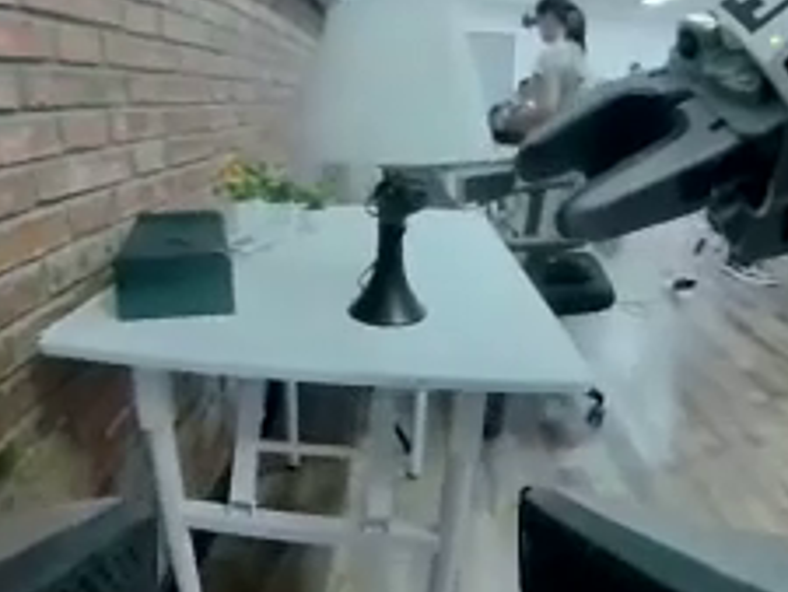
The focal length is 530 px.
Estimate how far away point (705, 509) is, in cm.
123.8
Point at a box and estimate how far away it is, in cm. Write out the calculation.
Pixel: (173, 271)
Opposite edges: (113, 266), (232, 266)
Apparent size = 232 - 113 = 119 px
Actual size ≈ 14.2 cm
Distance from the camera = focal length * actual size / apparent size = 530 * 14.2 / 119 = 63.2 cm
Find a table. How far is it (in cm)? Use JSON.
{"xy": [313, 345], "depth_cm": 57.1}
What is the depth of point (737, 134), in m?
0.22
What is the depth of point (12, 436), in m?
0.55
